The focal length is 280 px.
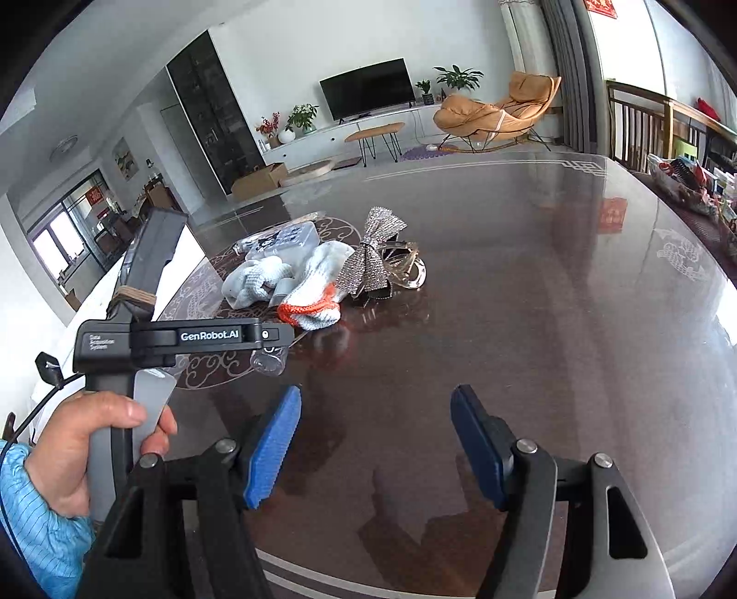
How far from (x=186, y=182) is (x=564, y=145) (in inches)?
207.54

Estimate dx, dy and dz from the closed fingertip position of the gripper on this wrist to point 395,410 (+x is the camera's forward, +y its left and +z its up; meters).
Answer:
(0.047, -0.013, -0.025)

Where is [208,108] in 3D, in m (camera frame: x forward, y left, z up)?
(2.424, 2.102, 2.638)

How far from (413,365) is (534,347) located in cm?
8.9

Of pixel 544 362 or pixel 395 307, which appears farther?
pixel 395 307

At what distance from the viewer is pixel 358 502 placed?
0.462 feet

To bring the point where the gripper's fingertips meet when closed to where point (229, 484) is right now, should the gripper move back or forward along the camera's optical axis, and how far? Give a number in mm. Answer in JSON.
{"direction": "back", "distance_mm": 75}

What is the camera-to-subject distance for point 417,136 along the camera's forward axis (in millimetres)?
2381

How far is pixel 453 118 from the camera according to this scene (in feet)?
4.969

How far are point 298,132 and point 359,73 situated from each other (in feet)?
3.296

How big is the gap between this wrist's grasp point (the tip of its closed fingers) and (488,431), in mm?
62

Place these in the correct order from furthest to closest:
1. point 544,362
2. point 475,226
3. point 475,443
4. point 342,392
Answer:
point 475,226, point 342,392, point 544,362, point 475,443

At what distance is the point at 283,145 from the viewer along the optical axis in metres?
2.697

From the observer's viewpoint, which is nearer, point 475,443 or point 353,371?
point 475,443

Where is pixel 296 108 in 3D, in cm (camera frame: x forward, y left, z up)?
(245.0, 85.7, 229.7)

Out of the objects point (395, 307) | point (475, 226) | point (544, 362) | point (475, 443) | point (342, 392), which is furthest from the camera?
point (475, 226)

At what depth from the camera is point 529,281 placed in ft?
0.718

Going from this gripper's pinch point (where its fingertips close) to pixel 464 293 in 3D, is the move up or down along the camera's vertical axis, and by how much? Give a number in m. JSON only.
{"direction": "up", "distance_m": 0.055}

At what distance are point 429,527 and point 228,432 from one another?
168mm

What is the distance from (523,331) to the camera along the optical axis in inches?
7.42

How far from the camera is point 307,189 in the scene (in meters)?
0.596

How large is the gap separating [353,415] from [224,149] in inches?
157.11

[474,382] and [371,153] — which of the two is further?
[371,153]

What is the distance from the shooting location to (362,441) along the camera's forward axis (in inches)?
6.61

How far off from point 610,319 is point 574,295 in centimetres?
3.9

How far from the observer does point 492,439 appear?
0.075 m

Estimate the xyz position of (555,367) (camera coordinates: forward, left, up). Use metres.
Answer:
(0.160, -0.123, -0.035)
